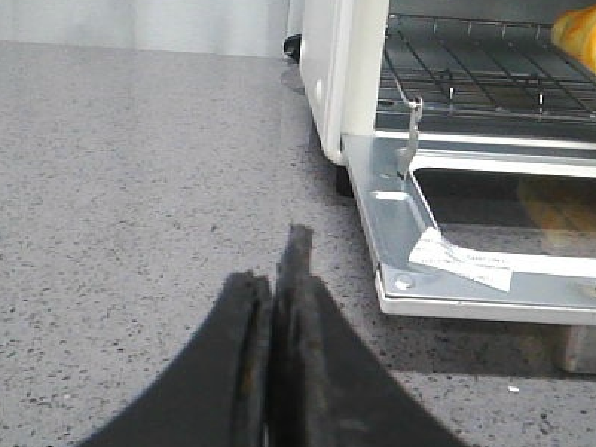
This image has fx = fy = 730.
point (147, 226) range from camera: 15 inches
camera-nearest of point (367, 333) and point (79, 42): Point (367, 333)
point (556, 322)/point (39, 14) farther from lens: Point (39, 14)
